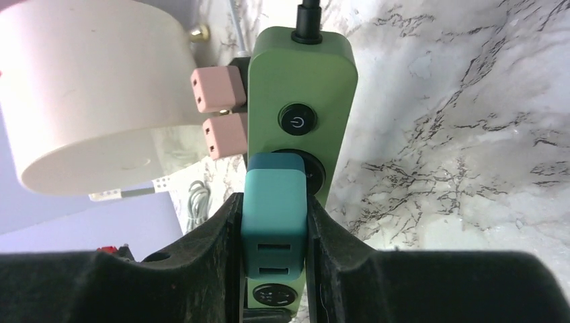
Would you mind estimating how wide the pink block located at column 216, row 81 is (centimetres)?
4.8
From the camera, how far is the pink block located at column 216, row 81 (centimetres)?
28.7
